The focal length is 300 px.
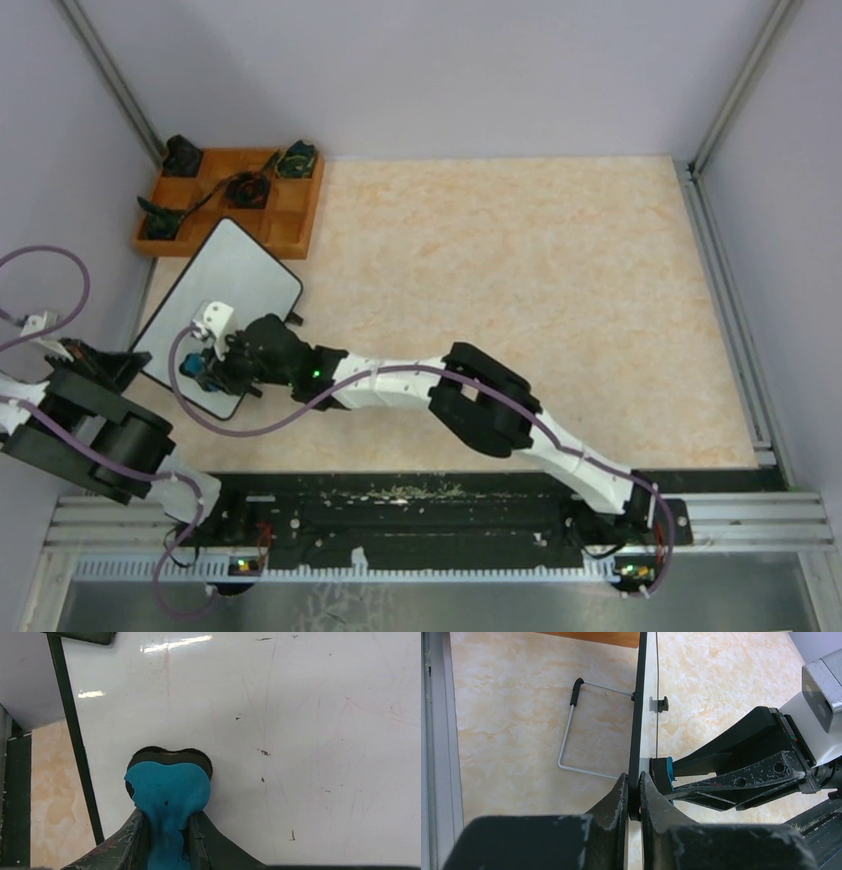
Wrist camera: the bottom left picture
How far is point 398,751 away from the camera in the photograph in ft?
0.405

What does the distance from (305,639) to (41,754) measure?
287 millimetres

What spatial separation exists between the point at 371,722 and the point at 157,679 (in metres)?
0.086

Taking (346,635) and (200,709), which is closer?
(346,635)

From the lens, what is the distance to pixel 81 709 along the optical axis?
0.140 meters

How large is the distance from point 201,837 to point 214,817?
0.048 meters

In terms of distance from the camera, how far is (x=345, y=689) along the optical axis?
11.8cm

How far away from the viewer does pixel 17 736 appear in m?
0.338

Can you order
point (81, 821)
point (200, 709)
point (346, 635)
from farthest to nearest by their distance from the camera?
point (81, 821), point (200, 709), point (346, 635)

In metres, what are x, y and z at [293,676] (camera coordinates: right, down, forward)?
(0.031, -0.028, 0.120)

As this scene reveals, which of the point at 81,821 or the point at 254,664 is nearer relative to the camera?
the point at 254,664

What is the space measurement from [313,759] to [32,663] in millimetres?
320

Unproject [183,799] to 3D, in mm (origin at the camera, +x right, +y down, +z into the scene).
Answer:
(-12, 20, 123)

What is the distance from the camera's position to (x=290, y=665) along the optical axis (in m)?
0.119

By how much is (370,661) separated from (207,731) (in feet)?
0.213

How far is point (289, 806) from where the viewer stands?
14.1 cm

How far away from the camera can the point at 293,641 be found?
0.380 ft

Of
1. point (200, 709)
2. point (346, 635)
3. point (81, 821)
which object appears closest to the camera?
point (346, 635)

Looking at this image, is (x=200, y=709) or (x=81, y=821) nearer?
(x=200, y=709)

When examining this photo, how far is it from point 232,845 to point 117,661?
9.0cm

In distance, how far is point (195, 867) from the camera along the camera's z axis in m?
0.108

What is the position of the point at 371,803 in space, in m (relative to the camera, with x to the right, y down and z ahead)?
(0.068, 0.023, 0.134)

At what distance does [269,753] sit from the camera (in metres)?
0.134
